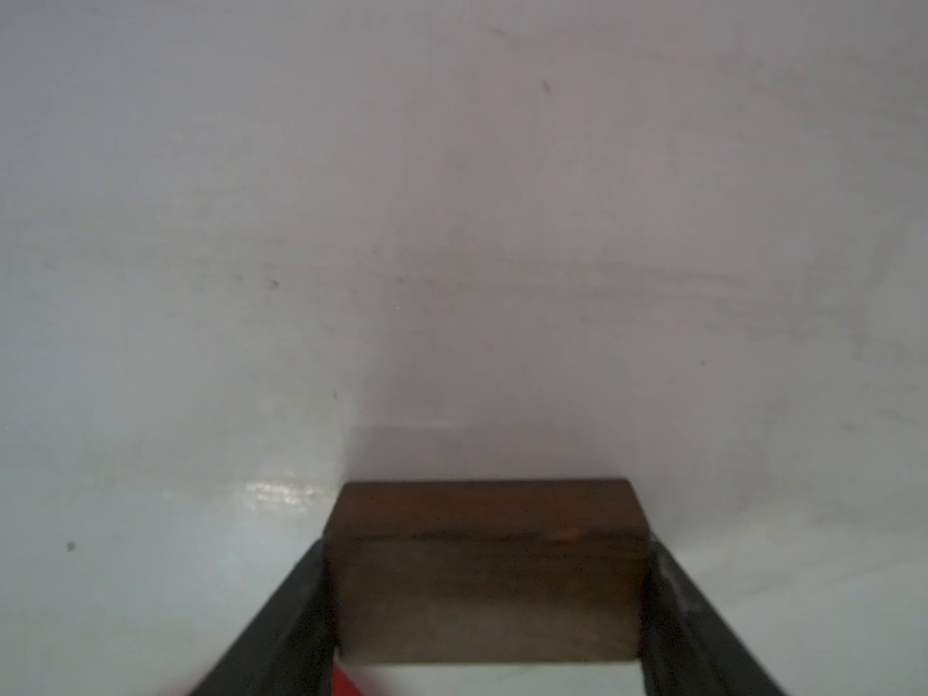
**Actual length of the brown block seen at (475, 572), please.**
2.3 inches.

